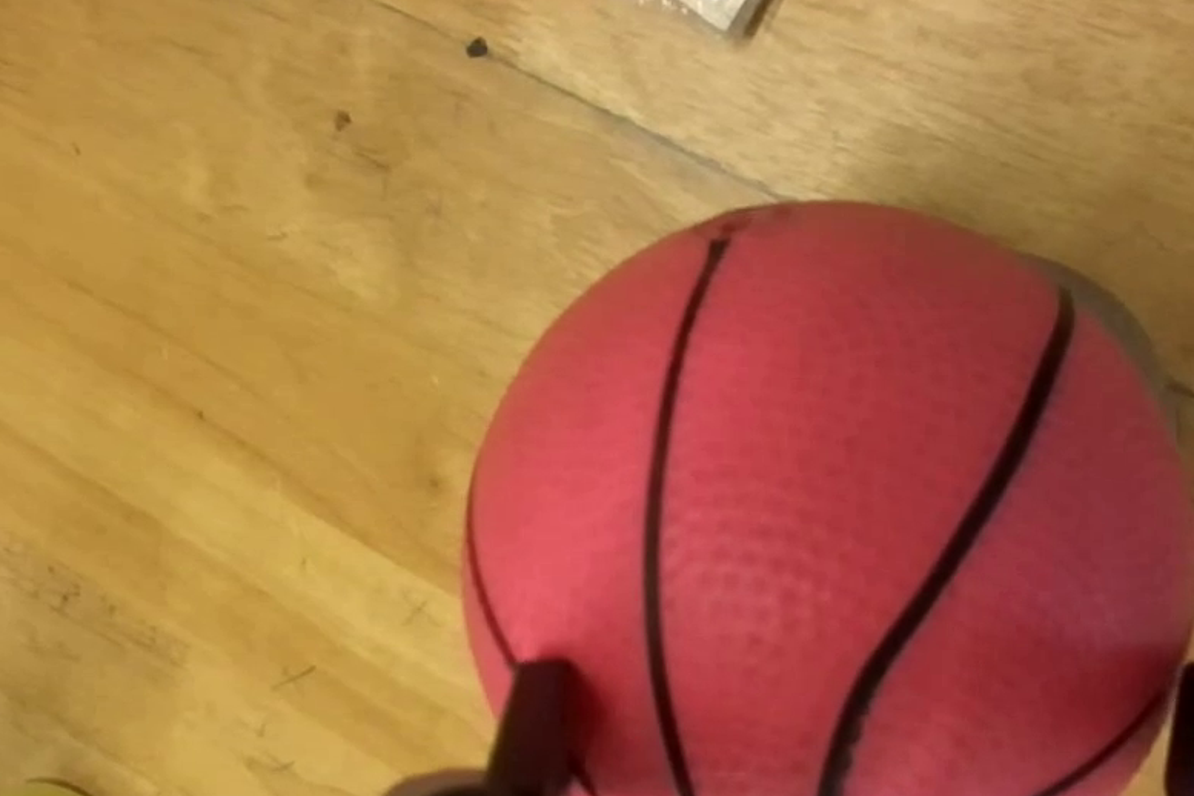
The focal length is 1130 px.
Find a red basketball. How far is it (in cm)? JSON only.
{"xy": [833, 526], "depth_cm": 13.6}
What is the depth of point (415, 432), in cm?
33.7
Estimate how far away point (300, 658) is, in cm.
38.8
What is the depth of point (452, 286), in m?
0.316
